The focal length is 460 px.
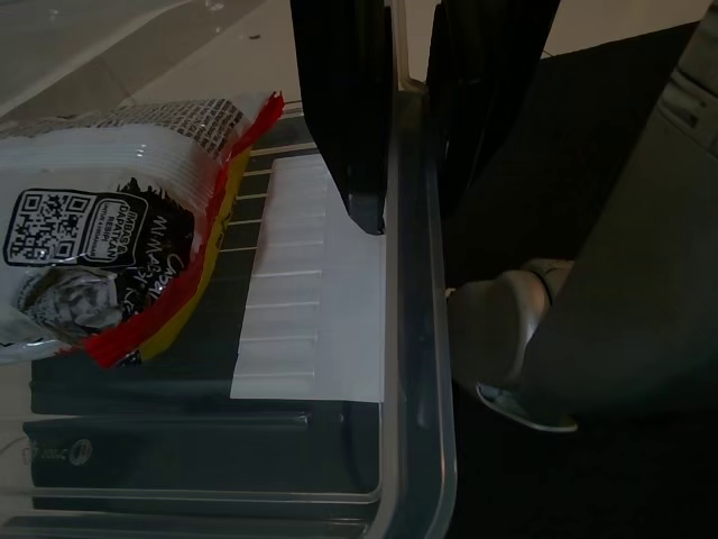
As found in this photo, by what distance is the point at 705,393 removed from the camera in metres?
0.234

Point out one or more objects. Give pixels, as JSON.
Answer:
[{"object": "clear plastic bin", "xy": [422, 370]}]

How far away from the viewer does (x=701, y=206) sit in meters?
0.179
